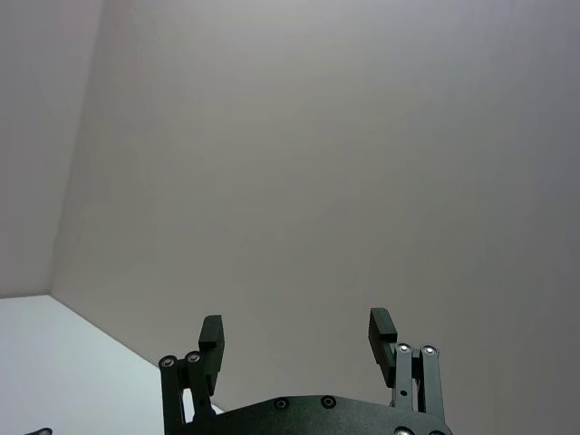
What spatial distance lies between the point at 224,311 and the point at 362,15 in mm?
429

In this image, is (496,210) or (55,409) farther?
(55,409)

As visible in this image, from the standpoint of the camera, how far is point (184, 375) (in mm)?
140

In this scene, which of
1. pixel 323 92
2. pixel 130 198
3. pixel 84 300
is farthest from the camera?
pixel 84 300

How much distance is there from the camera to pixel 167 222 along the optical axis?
0.577 metres

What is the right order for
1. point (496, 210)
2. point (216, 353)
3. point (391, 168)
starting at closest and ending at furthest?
point (216, 353)
point (496, 210)
point (391, 168)

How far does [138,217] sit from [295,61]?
367mm

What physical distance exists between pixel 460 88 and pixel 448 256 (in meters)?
0.174

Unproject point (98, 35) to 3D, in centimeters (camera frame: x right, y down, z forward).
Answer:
(-37.1, -35.7, 69.3)

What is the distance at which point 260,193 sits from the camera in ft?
1.618

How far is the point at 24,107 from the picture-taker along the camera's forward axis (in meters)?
0.620

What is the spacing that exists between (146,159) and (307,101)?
0.309 meters

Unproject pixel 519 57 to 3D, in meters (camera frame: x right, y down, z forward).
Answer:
(0.223, -0.154, 0.340)

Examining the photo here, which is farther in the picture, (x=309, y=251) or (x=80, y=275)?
(x=80, y=275)

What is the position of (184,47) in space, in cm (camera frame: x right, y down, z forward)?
(-16.6, -27.5, 57.3)

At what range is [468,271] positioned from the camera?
1.163 feet

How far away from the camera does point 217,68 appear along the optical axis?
0.537m

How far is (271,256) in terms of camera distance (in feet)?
1.579

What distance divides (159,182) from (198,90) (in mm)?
162

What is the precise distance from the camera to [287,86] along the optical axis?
475 mm

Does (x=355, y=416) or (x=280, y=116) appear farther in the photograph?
(x=280, y=116)

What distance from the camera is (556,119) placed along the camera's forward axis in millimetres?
323

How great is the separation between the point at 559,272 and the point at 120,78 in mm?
714
